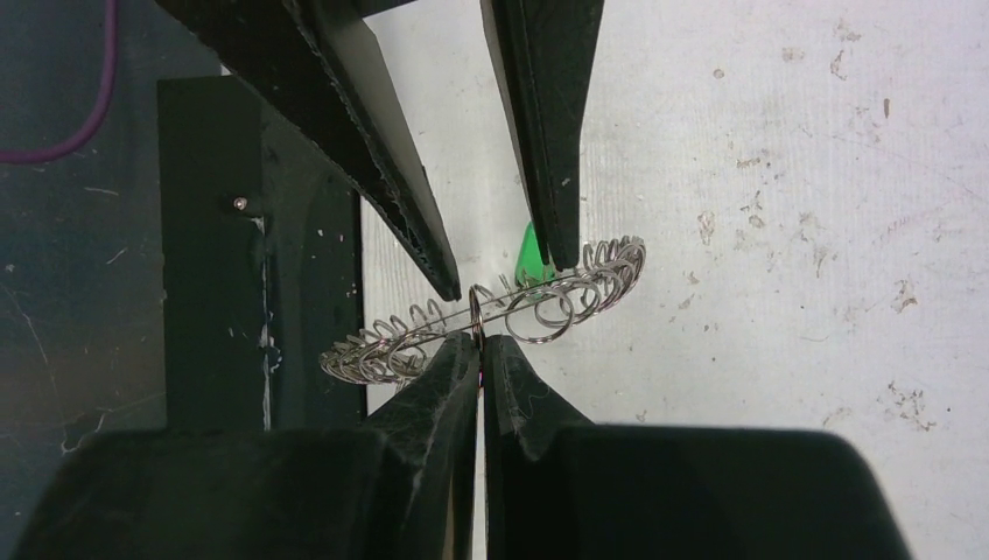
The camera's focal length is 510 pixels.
Say whether the green key seen at [530, 271] is left of the gripper. Write 1 for yes and 0 for no. 0
How far does the TCP still need to travel forward to reach the level of the green key seen at [530, 271]? 13.5 cm
